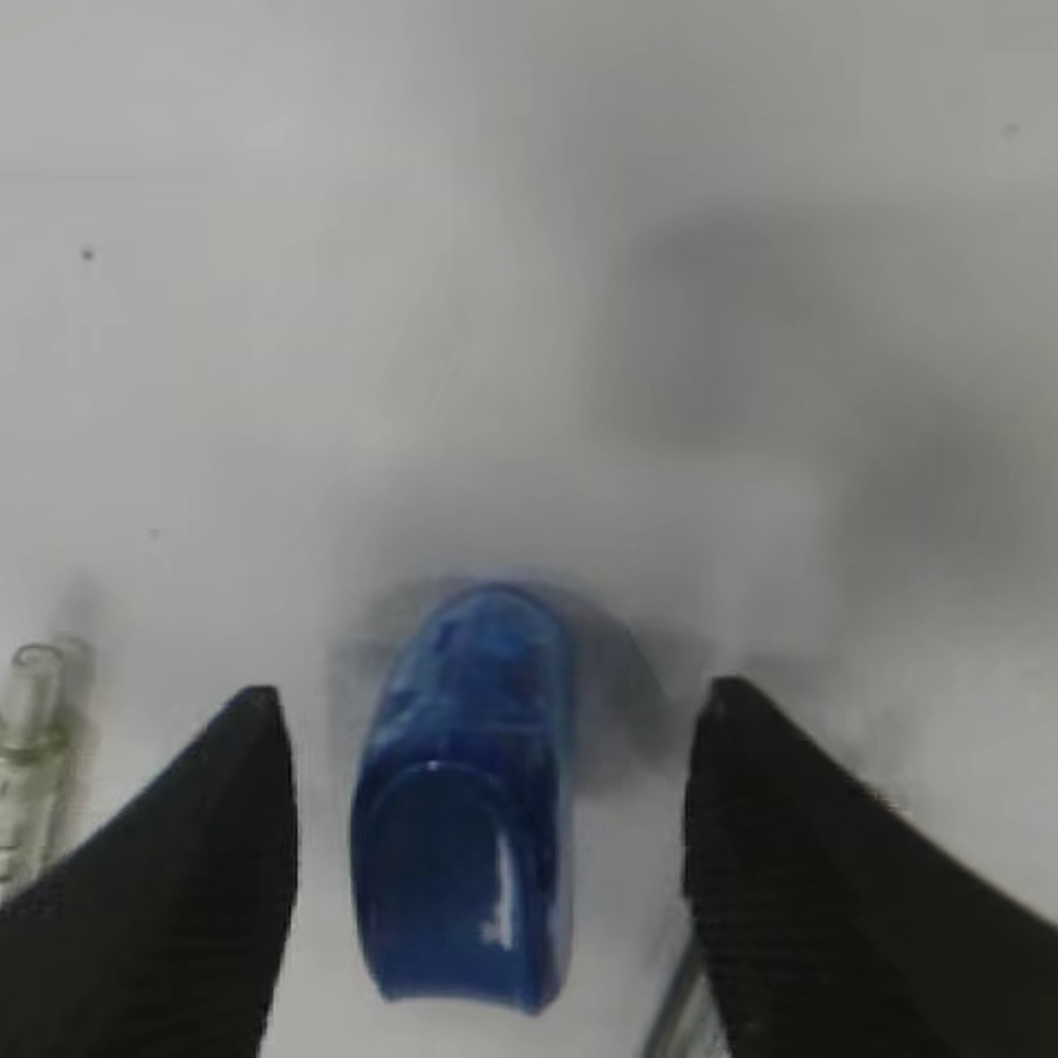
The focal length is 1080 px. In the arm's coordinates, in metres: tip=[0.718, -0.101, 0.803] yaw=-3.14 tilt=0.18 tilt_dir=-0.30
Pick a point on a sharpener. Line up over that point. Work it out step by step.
Sharpener: at (463, 794)
Where the gripper would land: (484, 714)
Offset right in the picture ~ 0.002 m
Offset up in the picture ~ 0.009 m, after correcting for the viewing angle (in raw pixels, the point is below the landing spot)
Picture right, in the arm's axes = (cos(yaw), sin(yaw)) = (cos(-3.14), sin(-3.14)) = (-1.000, -0.002)
Picture up, in the arm's axes = (-sin(yaw), cos(yaw)) = (0.002, -1.000)
Move = offset right * picture right + offset up * picture up = 0.002 * (-1.000, -0.002) + 0.009 * (0.002, -1.000) = (-0.002, -0.009) m
Target = tip + move = (0.718, -0.101) + (-0.002, -0.009) = (0.716, -0.110) m
Distance to move = sqrt((-0.002)**2 + (-0.009)**2) = 0.009 m
Lined up to begin with (within 0.02 m)? 0.009 < 0.02, so yes
